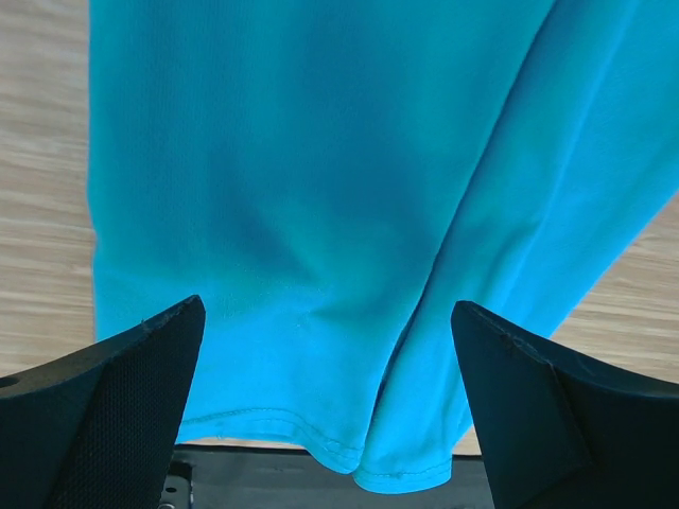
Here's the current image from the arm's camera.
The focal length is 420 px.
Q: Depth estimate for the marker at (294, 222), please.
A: Not in this picture
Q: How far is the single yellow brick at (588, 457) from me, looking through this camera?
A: No single yellow brick in view
